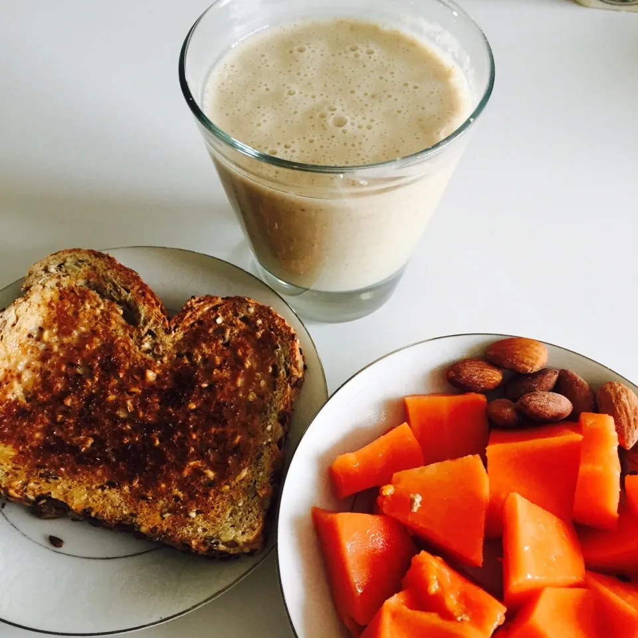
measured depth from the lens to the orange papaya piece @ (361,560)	12.4 in
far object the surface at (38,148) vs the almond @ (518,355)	The surface at (38,148)
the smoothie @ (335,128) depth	13.1 in
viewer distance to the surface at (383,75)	13.7 in
